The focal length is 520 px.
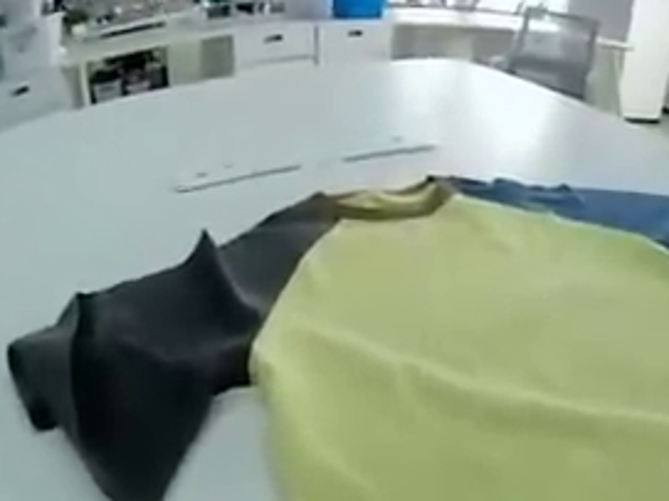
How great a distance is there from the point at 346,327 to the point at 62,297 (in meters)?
0.22

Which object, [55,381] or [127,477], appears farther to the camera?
[55,381]

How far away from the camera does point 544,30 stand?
273.1 centimetres

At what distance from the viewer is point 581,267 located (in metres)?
0.36

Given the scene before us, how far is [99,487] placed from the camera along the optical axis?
21.0cm

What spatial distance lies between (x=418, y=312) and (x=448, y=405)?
79 millimetres

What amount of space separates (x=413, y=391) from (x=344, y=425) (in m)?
0.04

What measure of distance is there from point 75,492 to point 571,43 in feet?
10.17

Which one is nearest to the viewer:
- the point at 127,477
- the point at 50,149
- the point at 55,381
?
the point at 127,477

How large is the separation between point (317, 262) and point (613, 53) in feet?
13.26

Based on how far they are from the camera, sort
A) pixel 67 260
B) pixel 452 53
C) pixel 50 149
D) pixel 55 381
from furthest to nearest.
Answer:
pixel 452 53
pixel 50 149
pixel 67 260
pixel 55 381

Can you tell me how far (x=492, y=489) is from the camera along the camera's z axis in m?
0.20

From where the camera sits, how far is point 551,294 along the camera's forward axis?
33.0 cm

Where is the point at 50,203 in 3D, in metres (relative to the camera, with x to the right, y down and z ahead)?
(-0.319, -0.065, 0.523)

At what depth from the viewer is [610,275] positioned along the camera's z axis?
1.150 ft

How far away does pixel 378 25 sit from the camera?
2.52 meters

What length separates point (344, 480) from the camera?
0.21 metres

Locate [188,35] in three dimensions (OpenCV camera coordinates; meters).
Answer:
(-0.721, -1.039, 2.290)

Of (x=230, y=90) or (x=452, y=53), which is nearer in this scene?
(x=230, y=90)

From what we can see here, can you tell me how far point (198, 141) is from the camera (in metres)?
0.66

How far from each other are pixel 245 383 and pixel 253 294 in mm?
76

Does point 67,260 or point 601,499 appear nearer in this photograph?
point 601,499

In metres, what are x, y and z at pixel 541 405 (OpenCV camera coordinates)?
(0.106, 0.078, 0.243)
